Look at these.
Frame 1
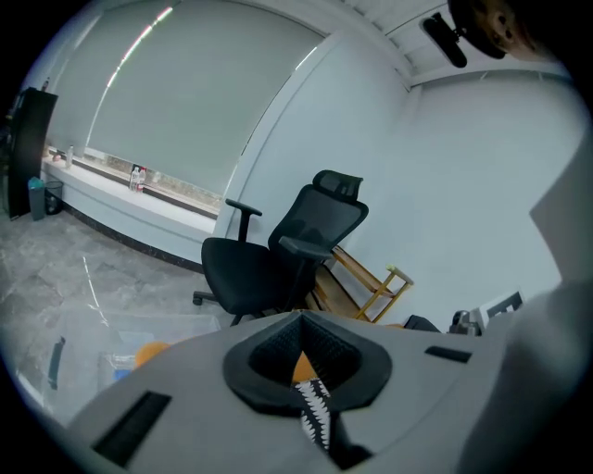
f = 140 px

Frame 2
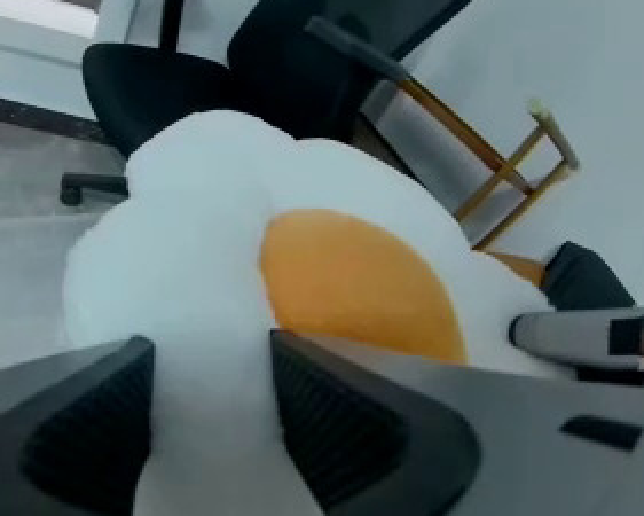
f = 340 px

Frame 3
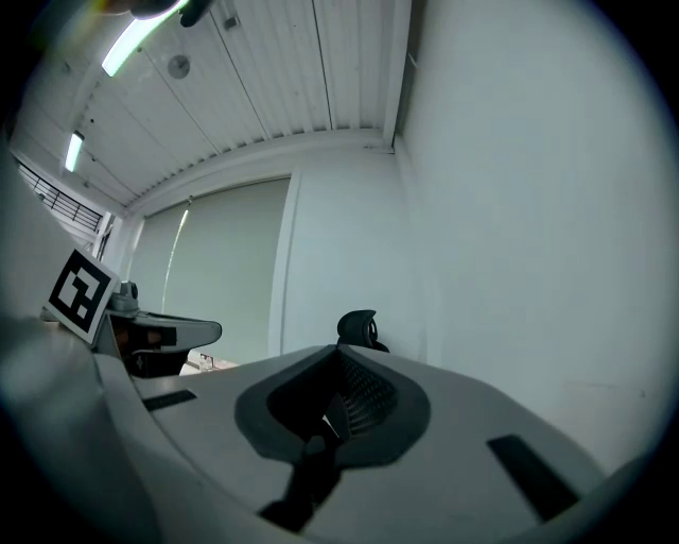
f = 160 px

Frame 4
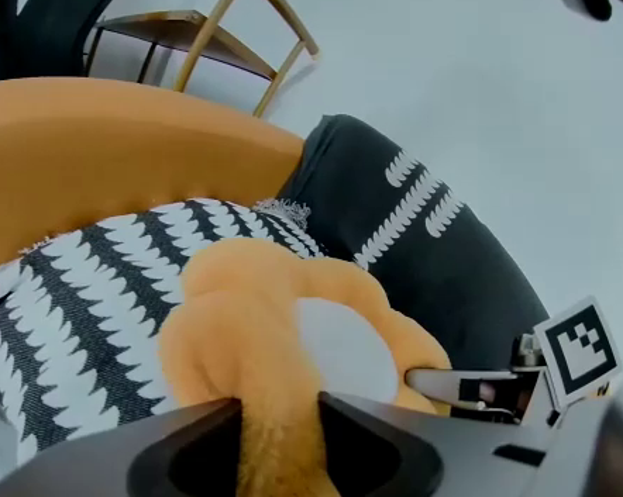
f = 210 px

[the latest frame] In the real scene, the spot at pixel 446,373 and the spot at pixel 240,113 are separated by 42.3 centimeters, point to point.
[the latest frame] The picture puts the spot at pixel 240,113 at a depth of 31.1 centimeters.
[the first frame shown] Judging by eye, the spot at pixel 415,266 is 67.1 centimeters from the camera.
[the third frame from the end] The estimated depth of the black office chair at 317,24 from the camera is 35.5 centimeters.
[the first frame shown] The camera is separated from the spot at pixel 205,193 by 100.2 centimeters.
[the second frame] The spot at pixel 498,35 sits 91.0 centimeters from the camera.
